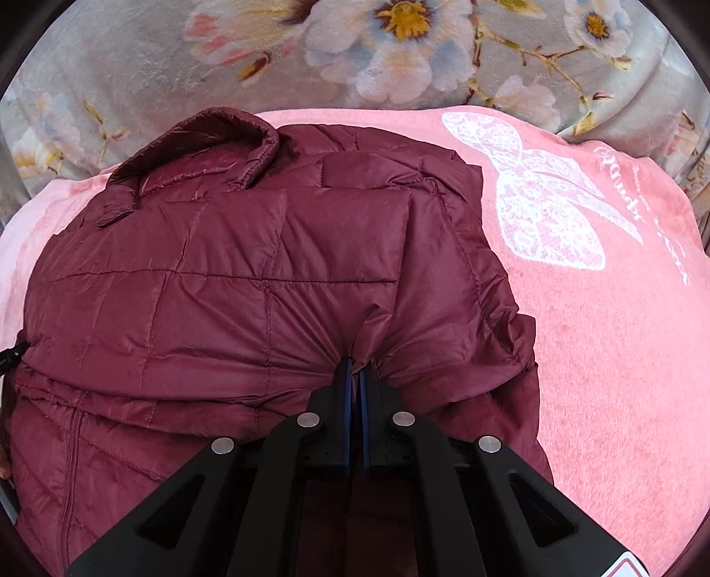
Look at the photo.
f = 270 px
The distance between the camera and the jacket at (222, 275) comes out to 0.12 m.
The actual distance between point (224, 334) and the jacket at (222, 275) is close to 0.03 m.
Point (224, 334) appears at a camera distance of 0.11 m.
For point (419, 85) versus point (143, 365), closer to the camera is point (143, 365).
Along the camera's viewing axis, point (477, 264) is 0.12 m out.
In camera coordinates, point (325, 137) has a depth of 0.20 m.
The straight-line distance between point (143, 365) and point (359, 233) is 0.12 m.
